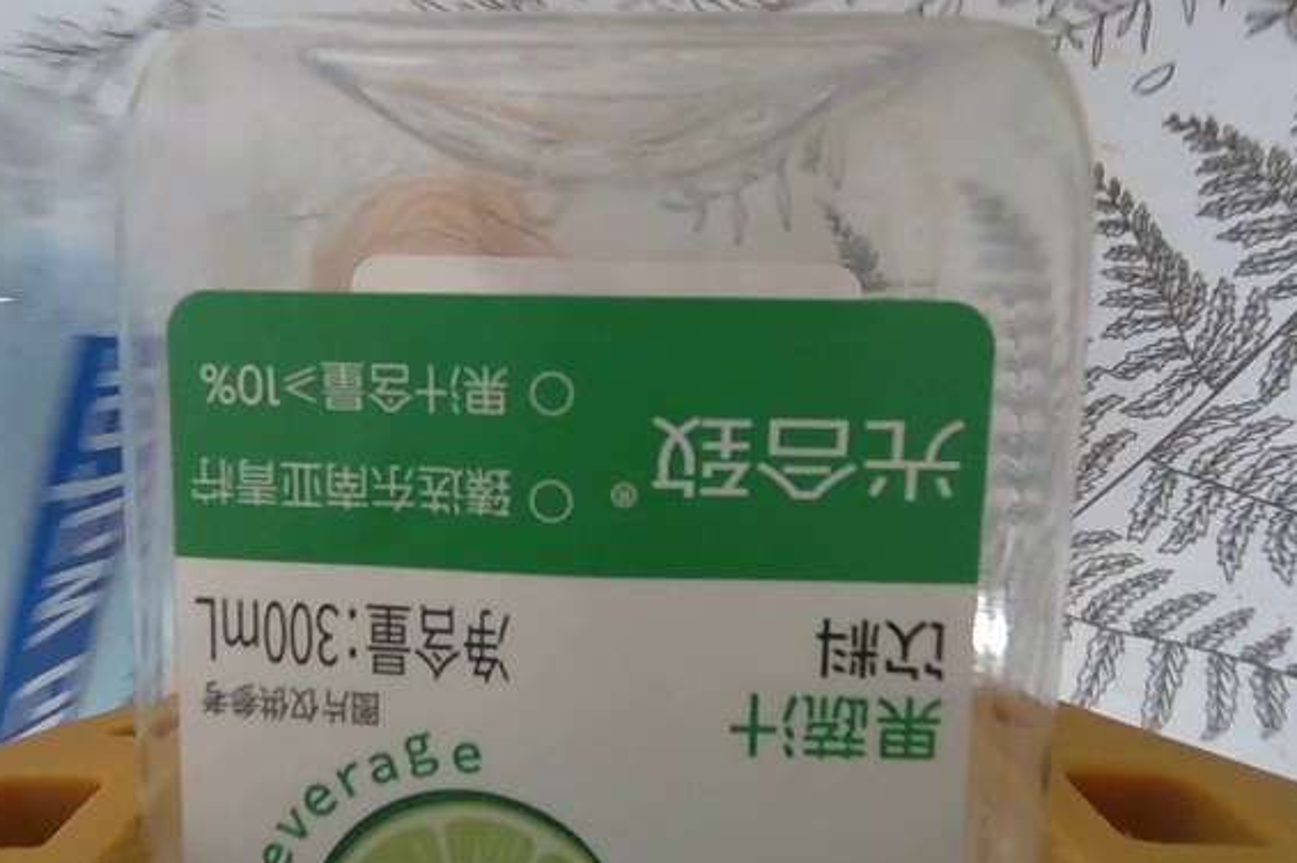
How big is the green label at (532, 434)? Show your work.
Actual size ≈ 5.2 cm
Edge pixels: (173, 427), (986, 444)
Size in the image = √((986 − 173)² + (444 − 427)²) = 813 px
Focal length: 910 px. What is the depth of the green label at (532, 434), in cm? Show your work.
Distance from the camera = focal length × actual size / size in the image = 910 × 5.2 / 813 = 5.8 cm
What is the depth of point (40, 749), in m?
0.075
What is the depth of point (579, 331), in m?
0.057
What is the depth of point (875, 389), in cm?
5.5
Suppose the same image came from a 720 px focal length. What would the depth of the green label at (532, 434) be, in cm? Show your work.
Distance from the camera = focal length × actual size / size in the image = 720 × 5.2 / 813 = 4.6 cm
